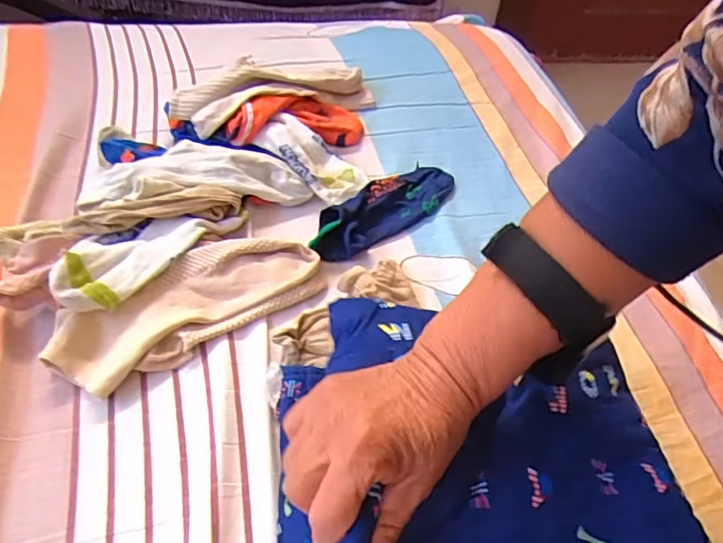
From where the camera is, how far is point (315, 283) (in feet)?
1.562

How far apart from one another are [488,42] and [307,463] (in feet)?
2.256

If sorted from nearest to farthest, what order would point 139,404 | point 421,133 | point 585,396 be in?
point 585,396 < point 139,404 < point 421,133

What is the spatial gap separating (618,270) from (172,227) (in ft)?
1.214

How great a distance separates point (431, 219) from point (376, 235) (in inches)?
2.51

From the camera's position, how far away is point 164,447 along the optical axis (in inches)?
15.14

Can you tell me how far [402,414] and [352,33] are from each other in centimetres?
66.4

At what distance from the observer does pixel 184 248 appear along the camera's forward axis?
46.3 centimetres

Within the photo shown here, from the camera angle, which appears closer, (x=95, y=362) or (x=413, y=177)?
(x=95, y=362)

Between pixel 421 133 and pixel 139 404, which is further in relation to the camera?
pixel 421 133

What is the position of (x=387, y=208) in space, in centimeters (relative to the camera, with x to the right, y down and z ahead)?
(2.7, -6.4, 53.9)

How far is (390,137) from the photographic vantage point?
635 mm

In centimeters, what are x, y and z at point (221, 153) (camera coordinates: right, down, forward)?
(-13.7, -11.5, 52.1)

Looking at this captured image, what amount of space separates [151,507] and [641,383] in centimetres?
38.6

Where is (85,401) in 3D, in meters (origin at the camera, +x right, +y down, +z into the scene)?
(-0.208, 0.098, 0.402)

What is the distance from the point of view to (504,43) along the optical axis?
76.7cm

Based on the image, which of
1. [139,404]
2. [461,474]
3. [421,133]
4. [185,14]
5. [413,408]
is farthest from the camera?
[185,14]

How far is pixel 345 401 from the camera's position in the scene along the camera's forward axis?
26.2 cm

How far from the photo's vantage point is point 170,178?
50.4cm

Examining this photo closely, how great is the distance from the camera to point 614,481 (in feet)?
1.050

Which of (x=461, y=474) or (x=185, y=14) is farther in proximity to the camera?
(x=185, y=14)

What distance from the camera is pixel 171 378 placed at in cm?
41.9

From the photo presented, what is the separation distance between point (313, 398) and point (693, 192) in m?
0.206
